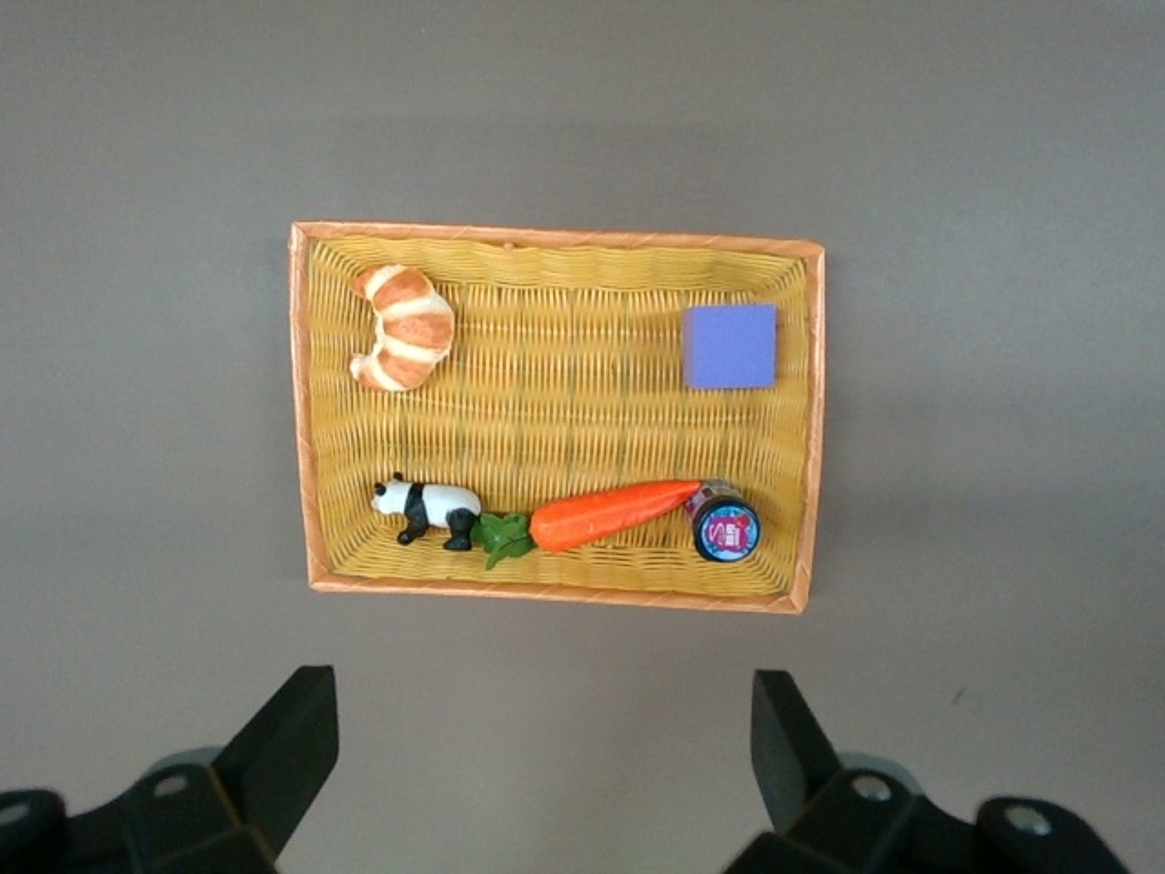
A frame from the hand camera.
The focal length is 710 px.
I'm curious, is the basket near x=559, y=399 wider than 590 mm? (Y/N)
N
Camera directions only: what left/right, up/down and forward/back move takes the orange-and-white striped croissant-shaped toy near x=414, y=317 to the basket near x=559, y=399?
108 mm right, 59 mm down and 55 mm forward
